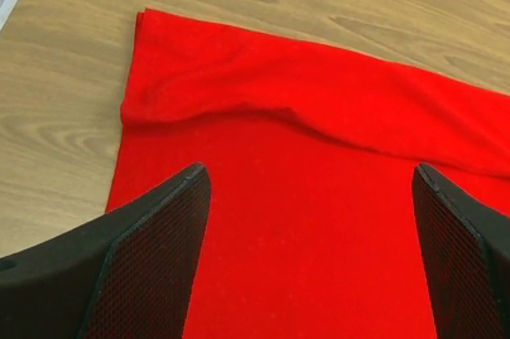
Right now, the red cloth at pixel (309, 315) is 222 mm from the gripper tips.
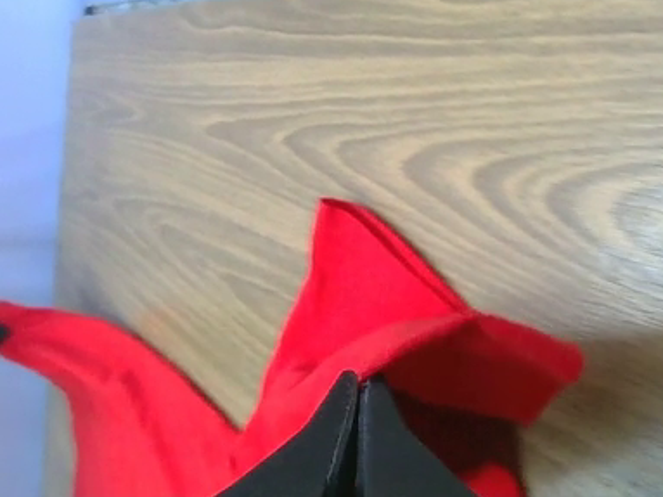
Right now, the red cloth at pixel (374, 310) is 91 mm from the gripper tips.
